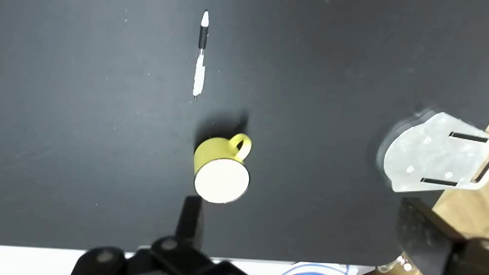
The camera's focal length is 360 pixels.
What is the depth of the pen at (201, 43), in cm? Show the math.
True size ≈ 13.3 cm
Edge pixels: (197, 95), (205, 10)
Size in the image = √((205 − 197)² + (95 − 10)²) = 85 px
Depth = focal length × true size / size in the image = 360 × 13.3 / 85 = 56.3 cm
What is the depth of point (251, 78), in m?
0.611
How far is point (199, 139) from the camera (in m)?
0.660
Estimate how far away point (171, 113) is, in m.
0.622
